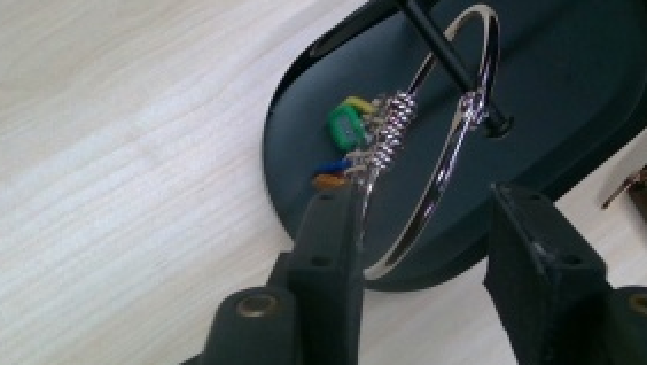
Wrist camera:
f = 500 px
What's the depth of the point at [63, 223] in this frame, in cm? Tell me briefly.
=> 27.0 cm.
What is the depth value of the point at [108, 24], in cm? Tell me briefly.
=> Estimated at 27.7 cm.
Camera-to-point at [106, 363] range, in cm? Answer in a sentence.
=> The camera is 26.9 cm from the point at [106, 363].
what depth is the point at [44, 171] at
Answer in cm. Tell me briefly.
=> About 26.9 cm.
